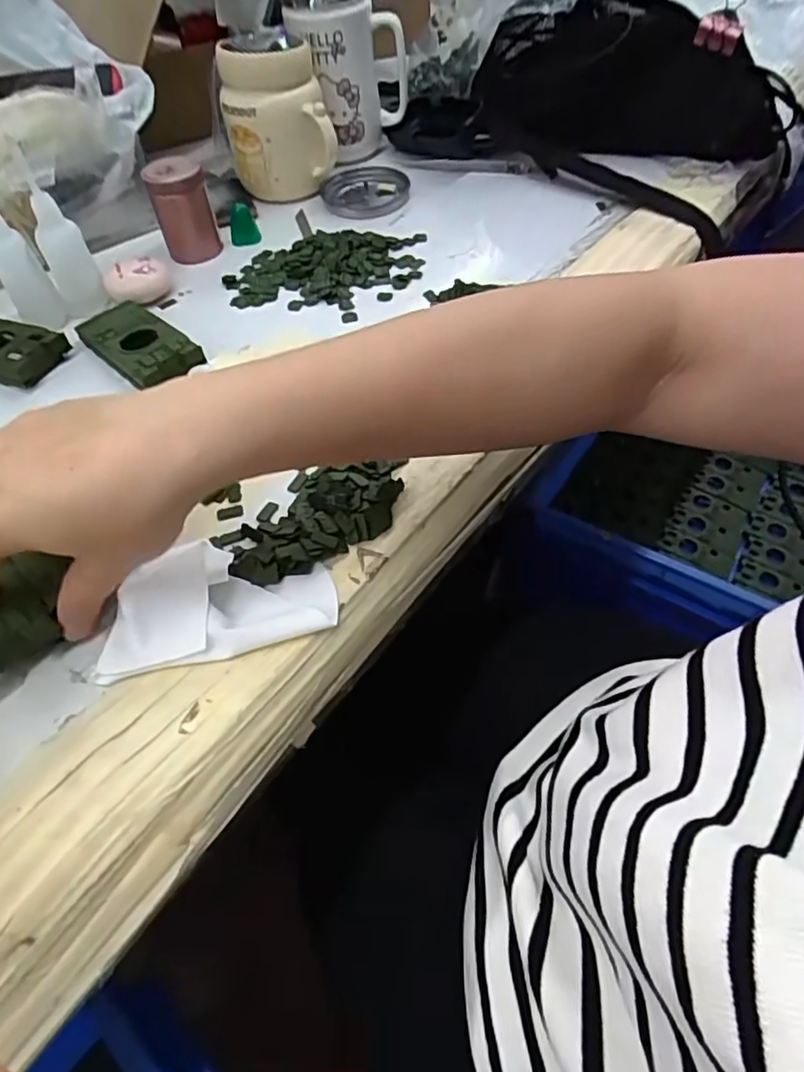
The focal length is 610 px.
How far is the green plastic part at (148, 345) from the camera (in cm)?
41.8
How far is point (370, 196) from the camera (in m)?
0.55
